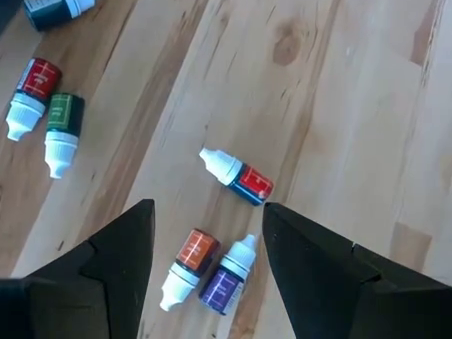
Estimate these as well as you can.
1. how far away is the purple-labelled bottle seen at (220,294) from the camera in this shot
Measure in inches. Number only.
7.1
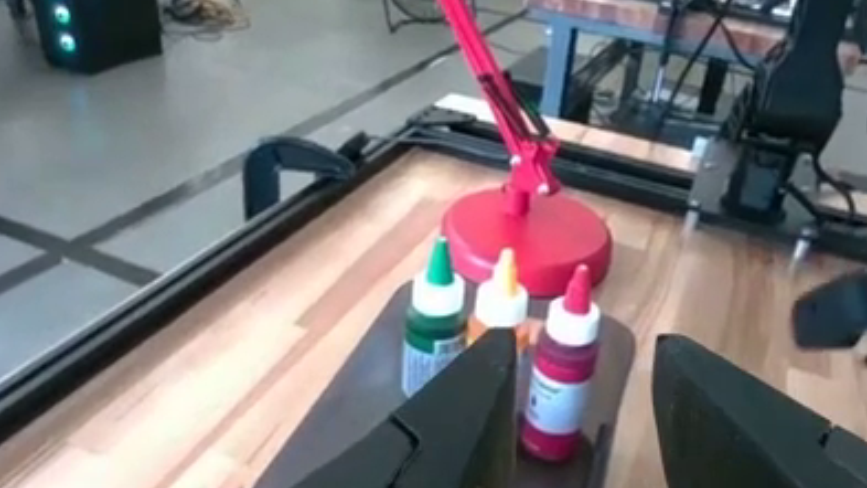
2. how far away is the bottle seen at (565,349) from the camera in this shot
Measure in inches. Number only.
15.0
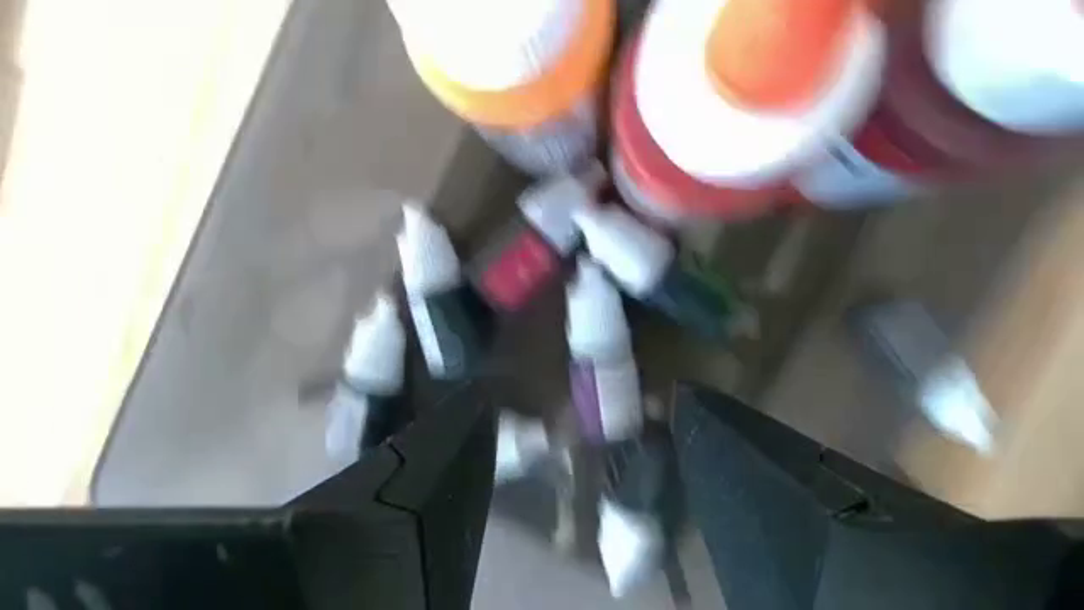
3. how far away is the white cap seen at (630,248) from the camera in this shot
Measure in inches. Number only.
5.6
